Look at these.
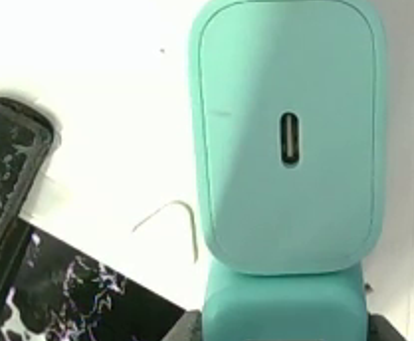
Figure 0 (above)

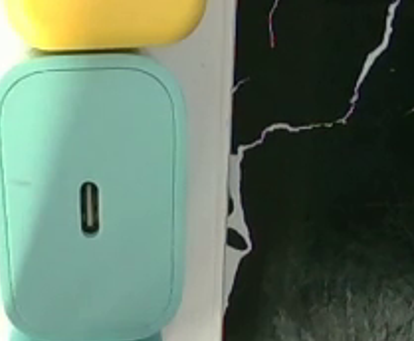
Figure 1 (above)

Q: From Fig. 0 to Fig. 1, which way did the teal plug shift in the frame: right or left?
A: Left.
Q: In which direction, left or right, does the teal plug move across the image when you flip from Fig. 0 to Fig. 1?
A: Left.
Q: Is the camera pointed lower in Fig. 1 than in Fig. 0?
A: No.
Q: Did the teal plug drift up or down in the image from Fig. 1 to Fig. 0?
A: Up.
